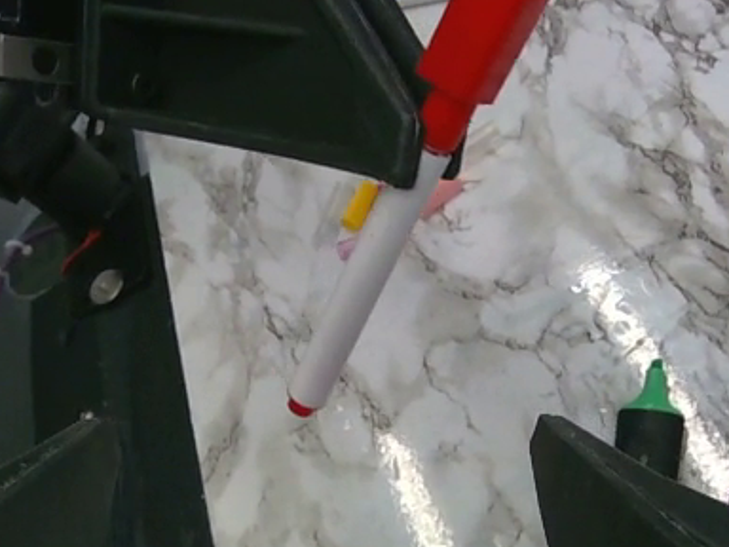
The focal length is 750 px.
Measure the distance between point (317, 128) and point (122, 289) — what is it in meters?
0.41

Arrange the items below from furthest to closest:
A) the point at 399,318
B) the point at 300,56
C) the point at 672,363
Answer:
the point at 399,318 > the point at 672,363 > the point at 300,56

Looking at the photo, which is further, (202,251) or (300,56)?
(202,251)

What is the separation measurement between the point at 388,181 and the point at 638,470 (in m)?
0.07

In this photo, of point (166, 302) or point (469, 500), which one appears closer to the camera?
point (469, 500)

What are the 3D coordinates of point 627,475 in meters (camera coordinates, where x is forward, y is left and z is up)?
(0.105, -0.038, -0.029)

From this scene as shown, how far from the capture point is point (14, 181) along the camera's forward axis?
0.50m

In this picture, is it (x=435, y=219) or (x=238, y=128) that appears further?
(x=435, y=219)

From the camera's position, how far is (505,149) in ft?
1.46

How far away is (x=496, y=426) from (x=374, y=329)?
95 millimetres

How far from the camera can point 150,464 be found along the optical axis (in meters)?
0.44

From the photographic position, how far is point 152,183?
0.58 meters

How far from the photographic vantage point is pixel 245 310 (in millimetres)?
474

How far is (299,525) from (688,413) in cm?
19.8

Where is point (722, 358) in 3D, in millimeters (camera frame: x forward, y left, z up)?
(331, -159, -38)

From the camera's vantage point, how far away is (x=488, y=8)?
12.7 centimetres

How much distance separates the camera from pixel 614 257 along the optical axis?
37.9 centimetres

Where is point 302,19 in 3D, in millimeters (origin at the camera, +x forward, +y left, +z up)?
(149, 12, 49)

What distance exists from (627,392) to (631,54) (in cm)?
20.8

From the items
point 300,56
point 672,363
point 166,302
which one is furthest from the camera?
point 166,302

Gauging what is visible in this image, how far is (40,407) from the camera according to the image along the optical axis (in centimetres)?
51.2

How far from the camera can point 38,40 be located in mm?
169

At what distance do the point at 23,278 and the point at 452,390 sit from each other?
1.286 ft
